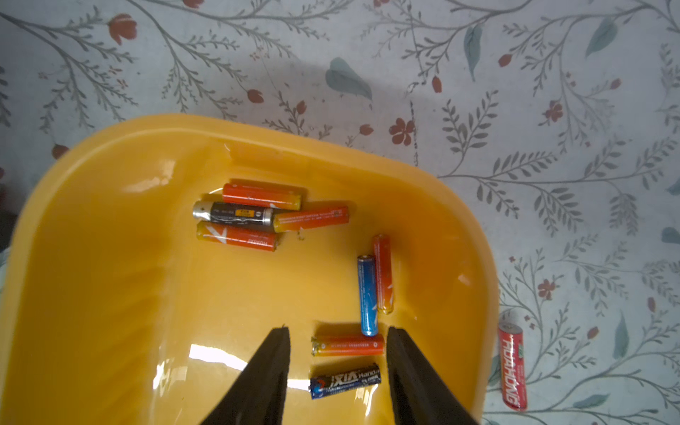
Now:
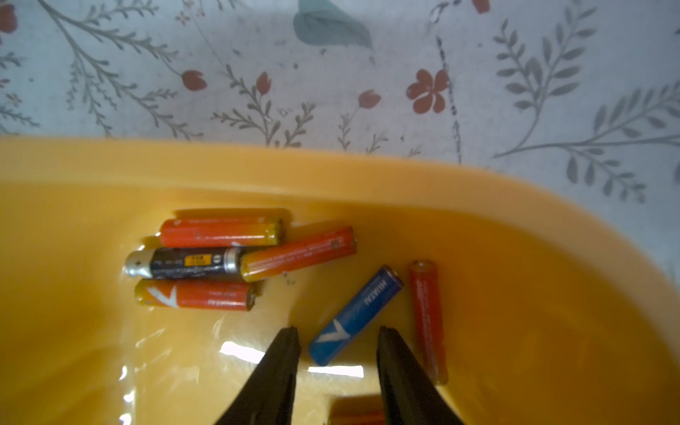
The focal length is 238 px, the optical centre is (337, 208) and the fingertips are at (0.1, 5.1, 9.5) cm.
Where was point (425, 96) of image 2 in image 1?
[400, 134]
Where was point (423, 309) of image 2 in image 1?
[377, 262]
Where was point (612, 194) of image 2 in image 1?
[501, 211]
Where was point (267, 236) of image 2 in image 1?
[294, 203]
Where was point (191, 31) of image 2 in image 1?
[258, 65]
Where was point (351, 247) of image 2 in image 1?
[346, 217]
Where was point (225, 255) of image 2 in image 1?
[264, 212]
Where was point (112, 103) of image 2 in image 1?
[195, 100]
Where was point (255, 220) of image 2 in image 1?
[287, 191]
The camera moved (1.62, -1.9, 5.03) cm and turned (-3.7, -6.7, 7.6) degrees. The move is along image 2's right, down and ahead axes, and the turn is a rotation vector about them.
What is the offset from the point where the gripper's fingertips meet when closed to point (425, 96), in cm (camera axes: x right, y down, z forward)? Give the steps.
Same point in image 1: (400, 134)
Lens distortion: small
With the camera's turn undone = (400, 134) rotated by (3.7, 6.7, -7.6) degrees = (421, 104)
Disparity in y = 104 − 96 = 8 px, too small to triangulate
Estimated depth ≈ 9.4 cm
Right of the camera ≈ 3.5 cm
Down from the camera ≈ -4.1 cm
From the fingertips = (right, down, depth) − fingertips = (3.5, -4.1, 9.4) − (0.1, 5.1, 9.5) = (3.4, -9.2, -0.1) cm
Would closing now pinch that exact spot? no
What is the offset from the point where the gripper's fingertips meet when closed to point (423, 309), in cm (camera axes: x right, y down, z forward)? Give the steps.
Same point in image 1: (377, 262)
Lens distortion: small
With the camera's turn undone = (377, 262) rotated by (3.7, 6.7, -7.6) degrees = (412, 240)
Disparity in y = 240 − 309 = -69 px
Pixels from centre = 240 − 208 = 32 px
Depth = (focal length × move down − pixels from centre × move ahead) ÷ disparity = (238 × (-1.9) − 32 × 5.03) ÷ (-69) = (-452.2 − 160.96) ÷ (-69) = -613.16 ÷ (-69) = 8.9 cm
Right of the camera ≈ 3.2 cm
Down from the camera ≈ 3.5 cm
From the fingertips = (right, down, depth) − fingertips = (3.2, 3.5, 8.9) − (0.1, 5.1, 9.5) = (3.1, -1.6, -0.6) cm
Would closing now pinch that exact spot? maybe
